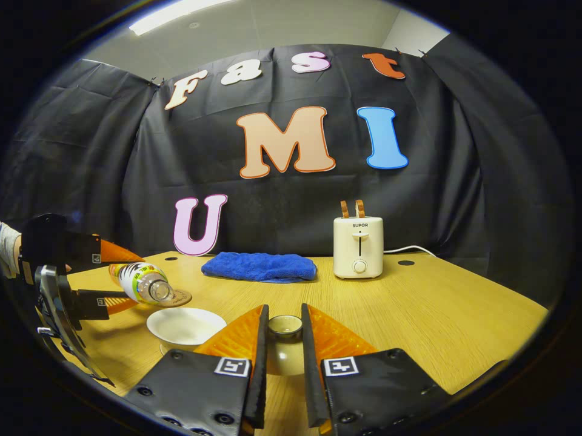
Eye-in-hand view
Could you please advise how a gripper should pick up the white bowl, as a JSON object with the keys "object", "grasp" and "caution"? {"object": "white bowl", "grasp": "pinch the rim gently with one finger inside and one outside", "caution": "keep it level and avoid squeezing too hard"}
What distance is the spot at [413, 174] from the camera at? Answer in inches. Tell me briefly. Its depth is about 24.4 inches.
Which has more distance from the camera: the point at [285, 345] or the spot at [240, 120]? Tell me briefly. The spot at [240, 120] is further away.
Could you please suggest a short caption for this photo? Robot grippers at a wooden table
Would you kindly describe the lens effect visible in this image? Fisheye distortion with dark corners
